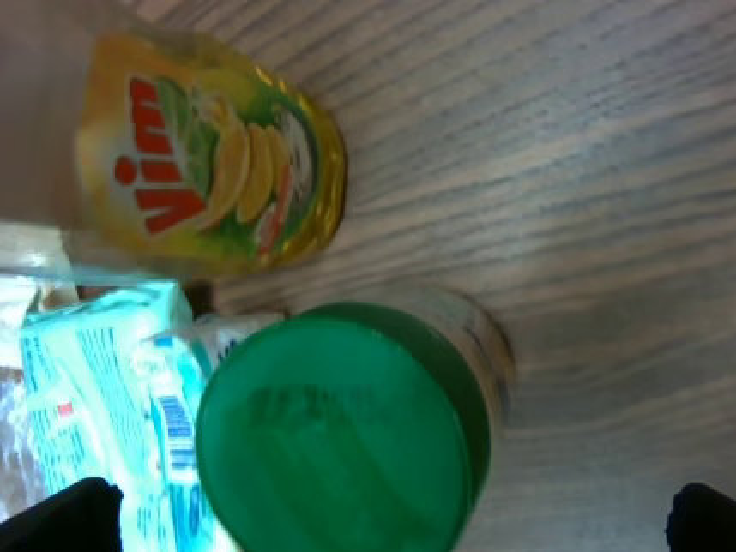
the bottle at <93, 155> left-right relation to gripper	left
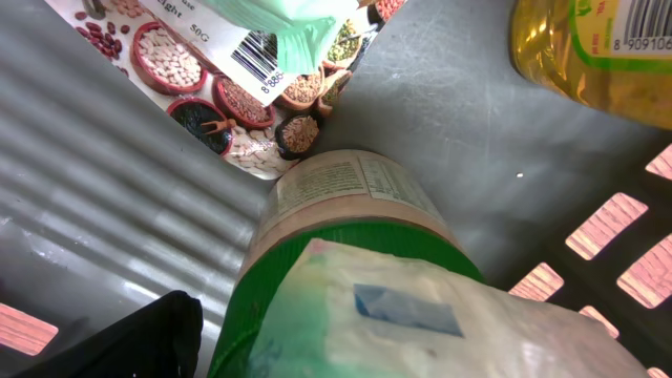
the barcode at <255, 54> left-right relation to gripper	left
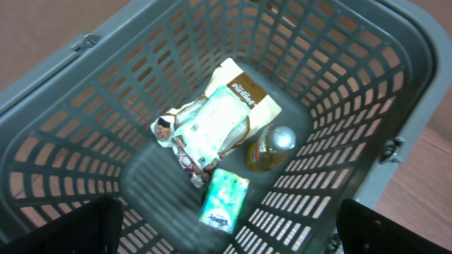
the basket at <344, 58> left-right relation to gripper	right
